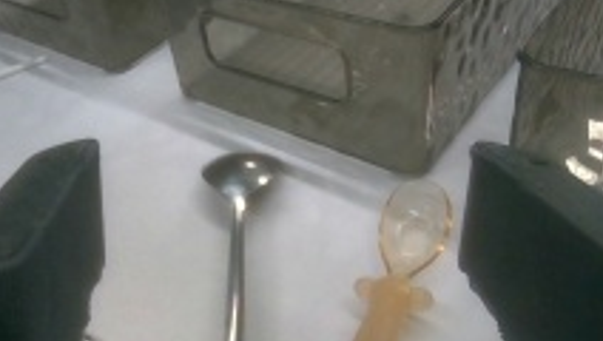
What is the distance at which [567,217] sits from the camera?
78 millimetres

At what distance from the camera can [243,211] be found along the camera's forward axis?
0.892ft

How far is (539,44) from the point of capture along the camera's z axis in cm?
22.8

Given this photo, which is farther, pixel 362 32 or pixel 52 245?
pixel 362 32

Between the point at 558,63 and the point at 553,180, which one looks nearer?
the point at 553,180

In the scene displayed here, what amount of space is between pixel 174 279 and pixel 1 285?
0.628 feet

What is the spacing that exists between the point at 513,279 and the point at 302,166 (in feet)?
0.69

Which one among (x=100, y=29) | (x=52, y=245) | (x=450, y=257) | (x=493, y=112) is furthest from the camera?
(x=100, y=29)

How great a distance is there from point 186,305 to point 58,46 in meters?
0.24

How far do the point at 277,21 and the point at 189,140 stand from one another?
8.6cm

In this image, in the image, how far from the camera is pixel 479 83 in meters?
0.30

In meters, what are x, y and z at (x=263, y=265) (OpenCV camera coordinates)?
(-0.016, 0.039, 0.254)

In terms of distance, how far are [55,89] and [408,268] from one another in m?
0.25

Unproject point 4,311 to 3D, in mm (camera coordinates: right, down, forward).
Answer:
(-32, 15, 65)

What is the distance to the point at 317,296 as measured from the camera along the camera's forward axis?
24.1 centimetres

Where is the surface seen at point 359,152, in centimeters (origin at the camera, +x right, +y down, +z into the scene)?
(2.6, -0.9, 29.2)

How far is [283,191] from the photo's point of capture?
0.29 m

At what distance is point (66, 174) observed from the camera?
0.08m

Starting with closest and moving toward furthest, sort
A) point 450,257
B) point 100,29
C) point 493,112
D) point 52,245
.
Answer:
point 52,245 < point 450,257 < point 493,112 < point 100,29

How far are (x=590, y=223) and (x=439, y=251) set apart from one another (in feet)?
0.59

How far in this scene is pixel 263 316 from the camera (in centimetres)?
23.5

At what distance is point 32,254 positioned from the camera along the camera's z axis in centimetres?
6.7

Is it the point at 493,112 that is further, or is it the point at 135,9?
the point at 135,9
